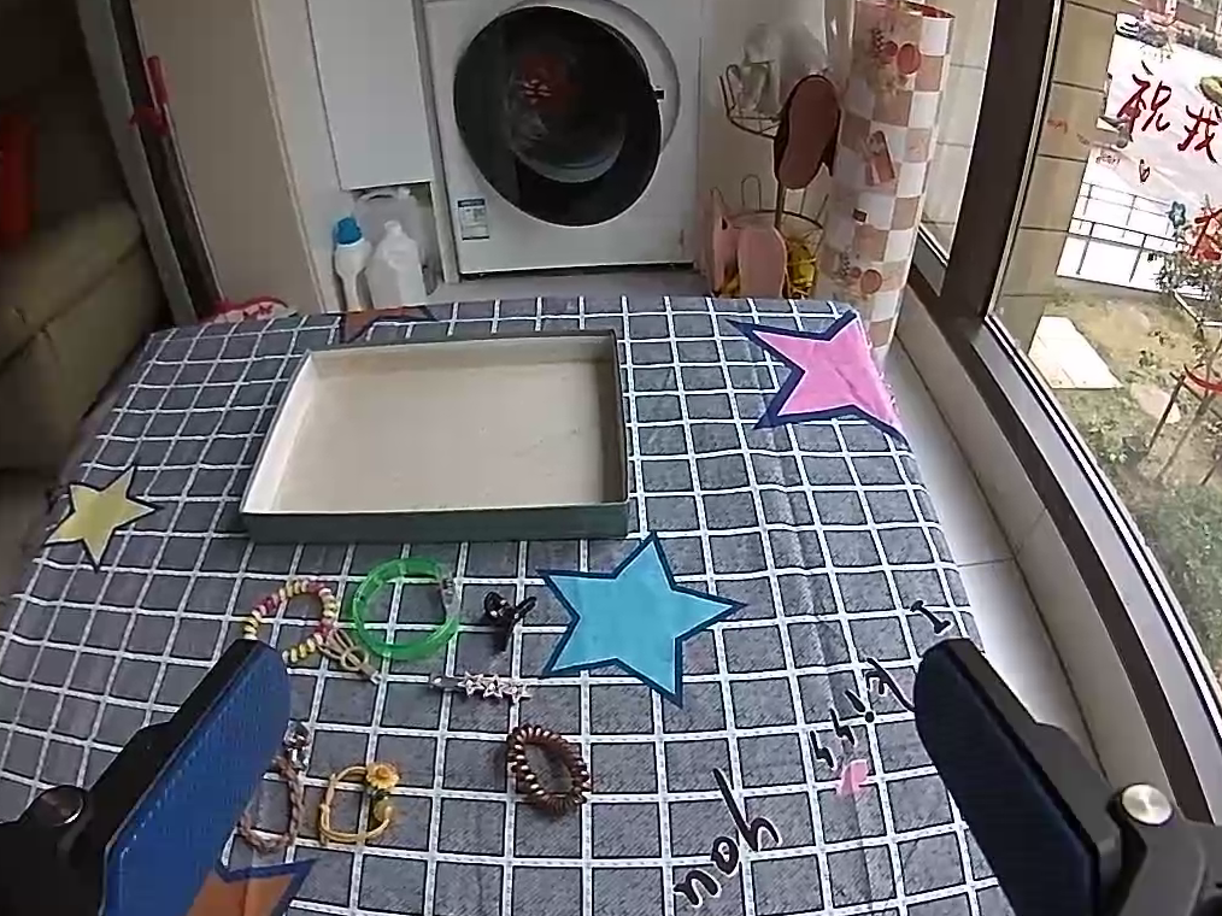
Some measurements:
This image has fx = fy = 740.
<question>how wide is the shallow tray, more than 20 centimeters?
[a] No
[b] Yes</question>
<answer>b</answer>
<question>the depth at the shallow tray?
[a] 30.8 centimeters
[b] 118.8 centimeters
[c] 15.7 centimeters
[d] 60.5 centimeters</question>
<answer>d</answer>
